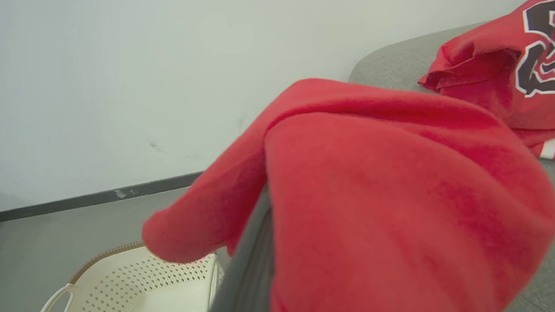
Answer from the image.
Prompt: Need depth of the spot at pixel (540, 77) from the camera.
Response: Roughly 0.175 m from the viewpoint.

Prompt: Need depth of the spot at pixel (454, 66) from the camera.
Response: Roughly 0.240 m from the viewpoint.

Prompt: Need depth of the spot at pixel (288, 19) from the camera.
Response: Roughly 0.507 m from the viewpoint.

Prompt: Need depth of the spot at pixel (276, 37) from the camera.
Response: Roughly 0.531 m from the viewpoint.

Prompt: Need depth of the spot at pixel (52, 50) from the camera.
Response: Roughly 0.542 m from the viewpoint.

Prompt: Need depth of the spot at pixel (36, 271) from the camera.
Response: Roughly 0.718 m from the viewpoint.

